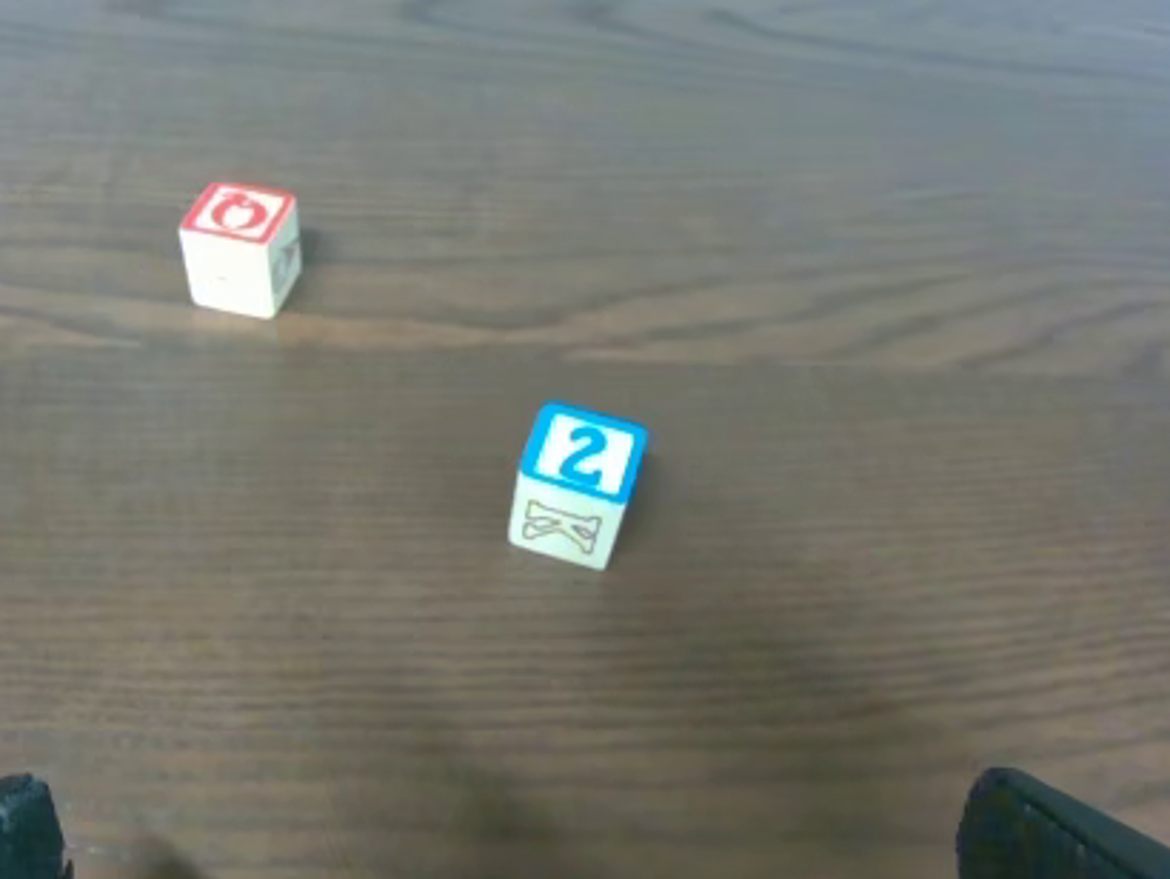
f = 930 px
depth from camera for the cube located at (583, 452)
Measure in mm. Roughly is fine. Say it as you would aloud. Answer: Two hundred forty-six millimetres.
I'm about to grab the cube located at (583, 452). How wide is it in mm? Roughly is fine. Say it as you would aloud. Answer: Twenty-nine millimetres.
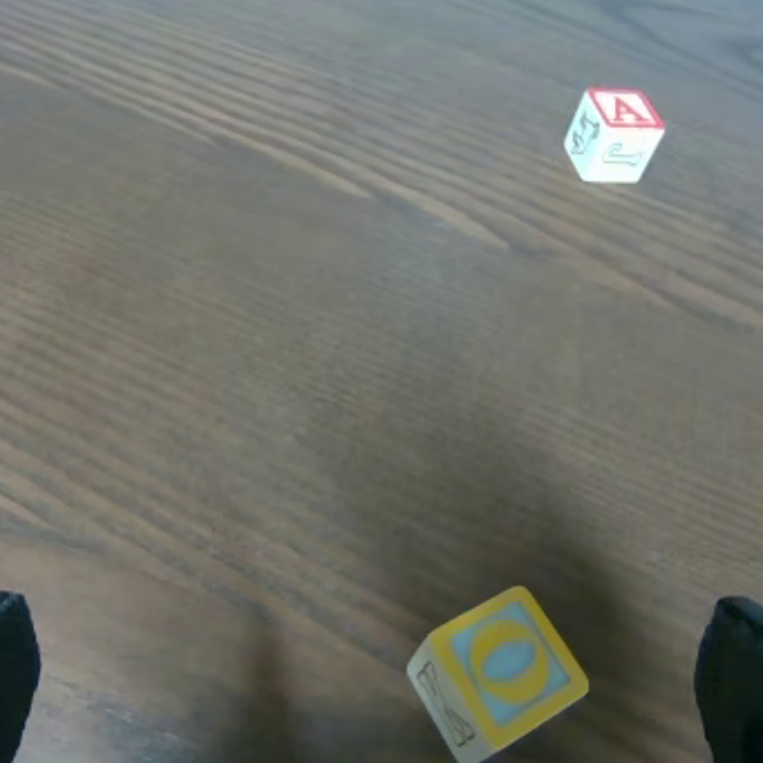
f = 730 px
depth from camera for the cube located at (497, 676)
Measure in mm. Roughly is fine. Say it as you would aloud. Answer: One hundred seventy millimetres.
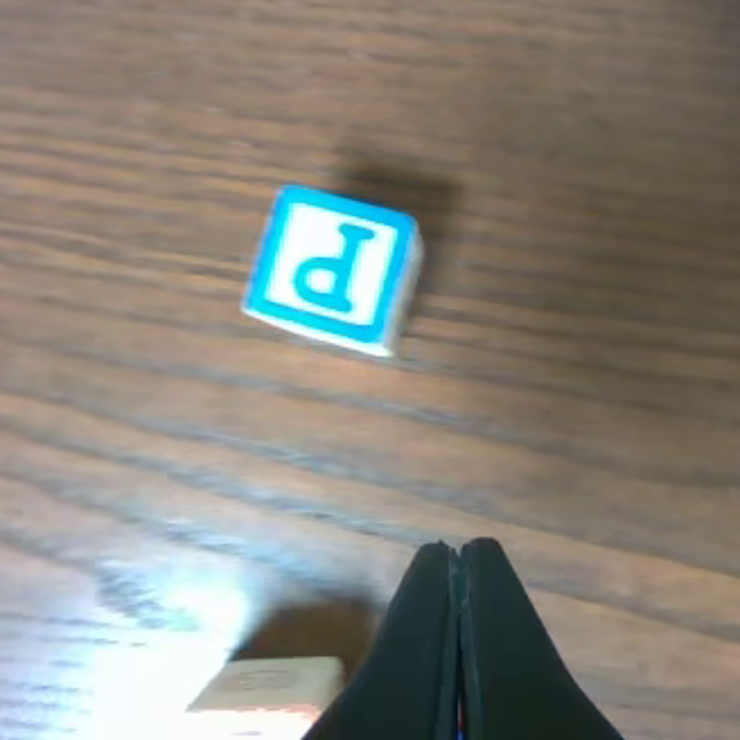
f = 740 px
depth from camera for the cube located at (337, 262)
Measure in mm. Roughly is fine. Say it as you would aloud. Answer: One hundred fifty-six millimetres.
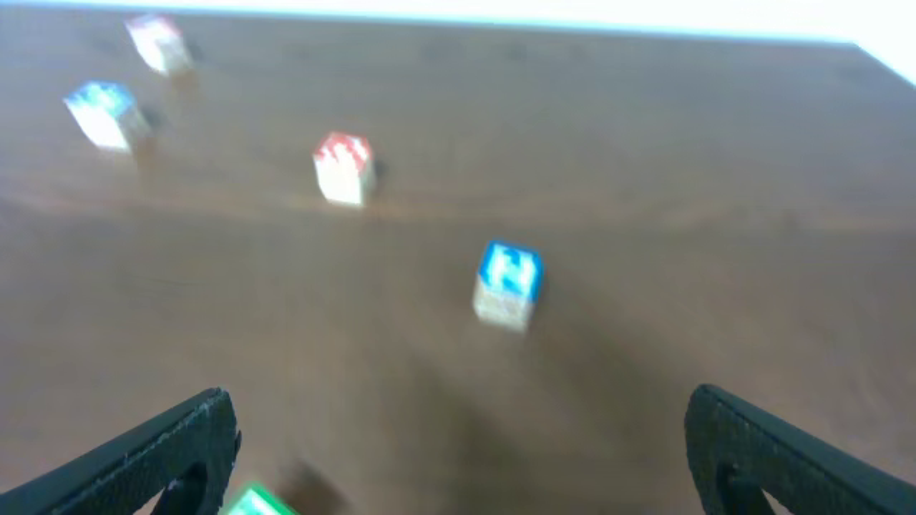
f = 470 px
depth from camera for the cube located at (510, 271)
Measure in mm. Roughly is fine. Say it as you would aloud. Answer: Two hundred fifty-three millimetres.
